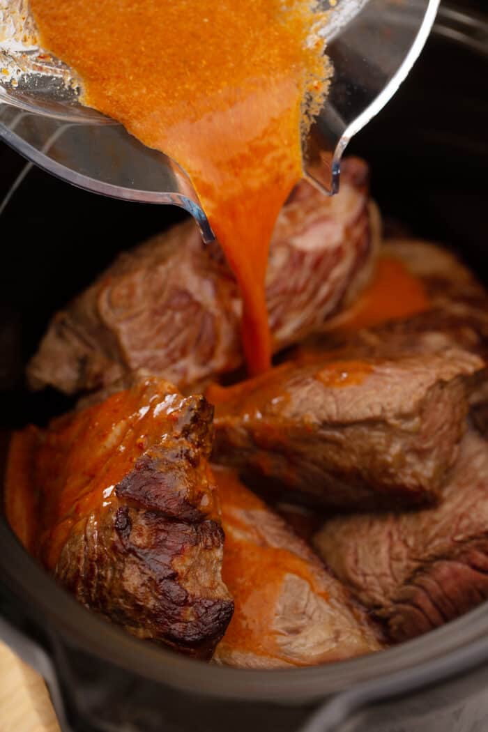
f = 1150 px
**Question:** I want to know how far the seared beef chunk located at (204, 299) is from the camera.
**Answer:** 41 centimeters.

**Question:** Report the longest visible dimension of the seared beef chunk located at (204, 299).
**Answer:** 13 centimeters.

